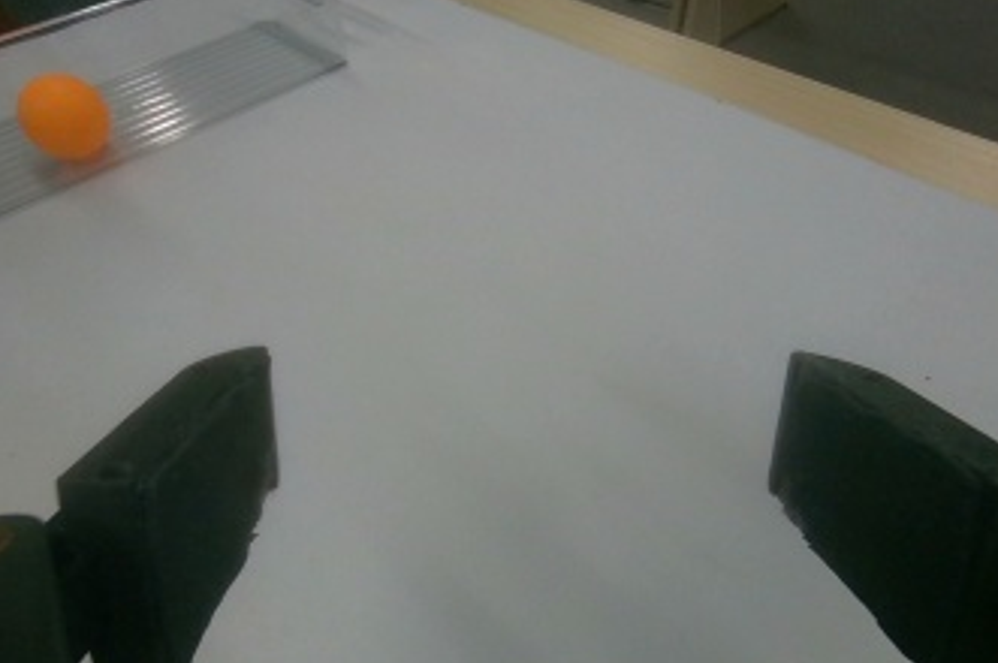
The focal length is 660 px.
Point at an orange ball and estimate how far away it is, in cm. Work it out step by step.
Pixel: (61, 109)
Edges: (64, 73), (64, 158)
Span in pixels = 158 − 73 = 85 px
Real span ≈ 4.0 cm
Depth = focal length × real span / span in pixels = 660 × 4.0 / 85 = 31.1 cm
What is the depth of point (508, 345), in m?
0.248
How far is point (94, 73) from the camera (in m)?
0.335
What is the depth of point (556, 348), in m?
0.247
